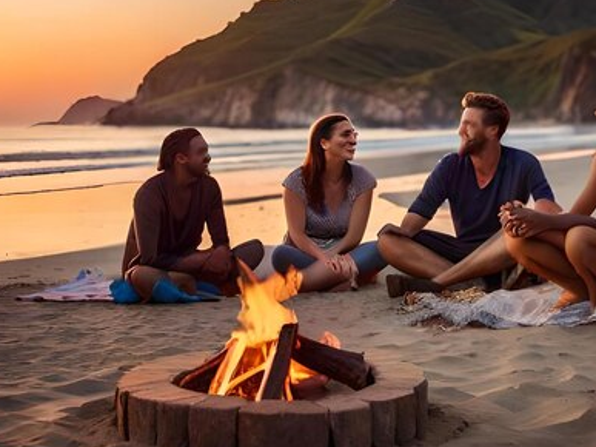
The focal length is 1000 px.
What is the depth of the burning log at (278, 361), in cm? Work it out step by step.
Opposite edges: (286, 323), (270, 400)
Real span ≈ 37.4 cm
Span in pixels = √((286 - 270)² + (400 - 323)²) = 79 px
Depth = focal length × real span / span in pixels = 1000 × 37.4 / 79 = 473.4 cm
